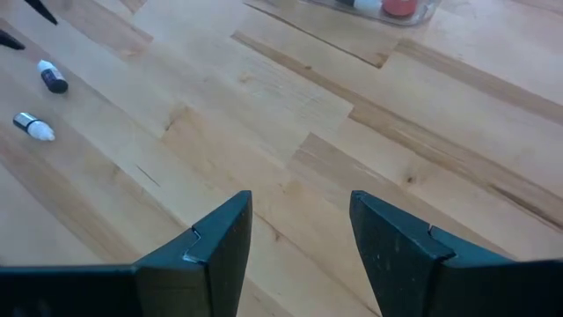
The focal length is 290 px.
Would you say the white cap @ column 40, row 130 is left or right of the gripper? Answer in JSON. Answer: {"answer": "left"}
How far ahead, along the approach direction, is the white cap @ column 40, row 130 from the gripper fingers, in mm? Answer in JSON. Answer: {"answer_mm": 194}
